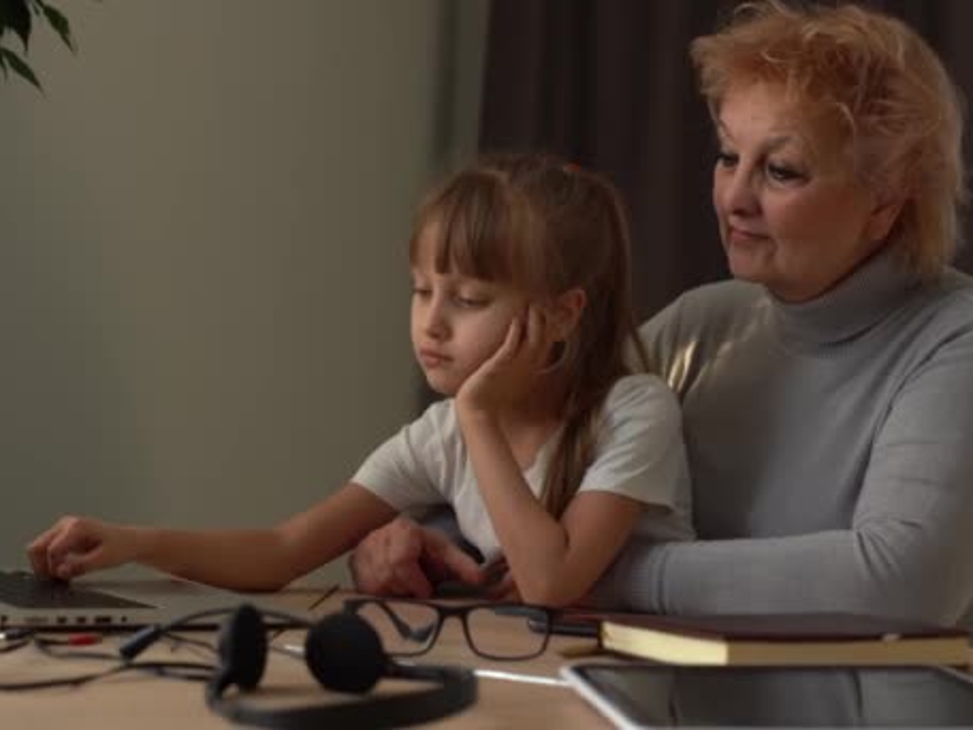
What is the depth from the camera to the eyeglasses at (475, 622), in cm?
124.9
